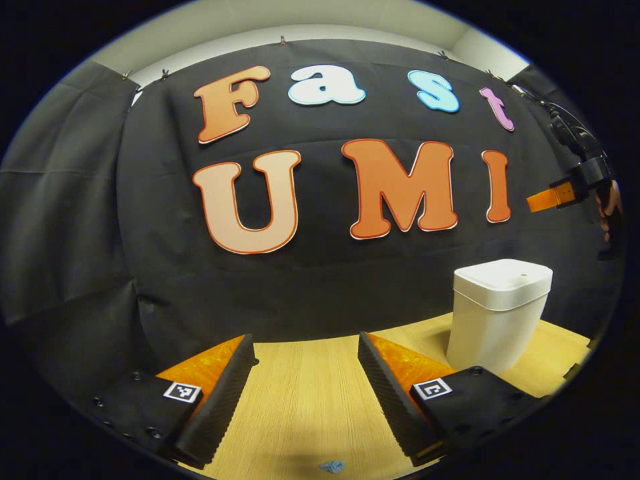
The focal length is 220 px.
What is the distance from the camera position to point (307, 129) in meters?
0.615

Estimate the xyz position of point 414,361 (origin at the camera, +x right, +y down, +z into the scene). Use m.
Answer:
(0.057, 0.080, 0.097)

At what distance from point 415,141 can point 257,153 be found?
21.24 inches

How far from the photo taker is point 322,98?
0.596 m

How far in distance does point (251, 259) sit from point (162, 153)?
639mm

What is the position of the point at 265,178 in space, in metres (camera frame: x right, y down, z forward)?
(-0.175, -0.227, 0.646)

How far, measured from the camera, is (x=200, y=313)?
2.211 feet

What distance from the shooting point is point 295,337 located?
2.286 ft

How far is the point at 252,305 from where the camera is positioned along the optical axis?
2.253ft

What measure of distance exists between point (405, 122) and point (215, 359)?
32.86 inches

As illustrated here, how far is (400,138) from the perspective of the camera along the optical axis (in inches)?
23.94

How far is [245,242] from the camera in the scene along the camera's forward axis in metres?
0.658

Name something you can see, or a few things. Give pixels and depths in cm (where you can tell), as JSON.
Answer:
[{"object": "small blue scrap", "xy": [333, 466]}, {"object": "white desktop bin", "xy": [496, 321]}, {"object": "wooden table", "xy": [305, 399], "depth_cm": 37.4}]

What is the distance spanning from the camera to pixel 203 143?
62.5 centimetres

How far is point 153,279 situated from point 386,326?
2.979ft
